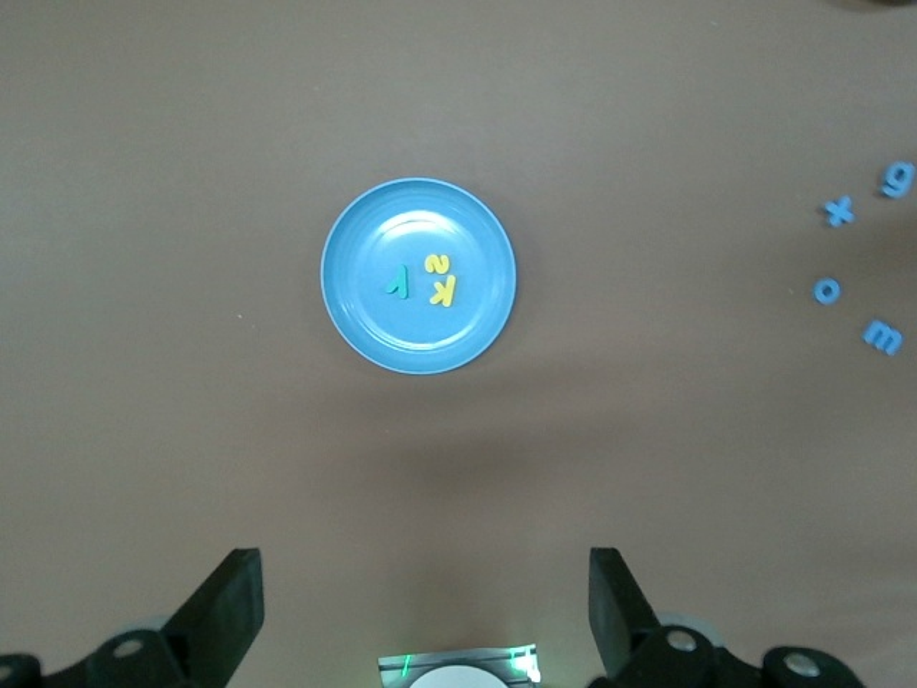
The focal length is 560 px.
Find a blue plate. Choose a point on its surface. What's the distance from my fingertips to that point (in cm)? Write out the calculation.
Where the fingertips would meet: at (428, 560), depth ≈ 16.4 cm
Blue plate: at (419, 264), depth ≈ 57.6 cm
Ahead = object depth − fingertip depth = 57.6 − 16.4 = 41.2 cm
Right of the fingertips ≈ -3.5 cm
Down from the fingertips ≈ -15.1 cm
Distance = √(ahead² + right² + down²) = √(41.2² + (-3.5)² + (-15.1)²) = 44.0 cm
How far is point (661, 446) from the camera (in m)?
0.620
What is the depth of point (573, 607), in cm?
66.2
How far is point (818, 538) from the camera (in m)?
0.639
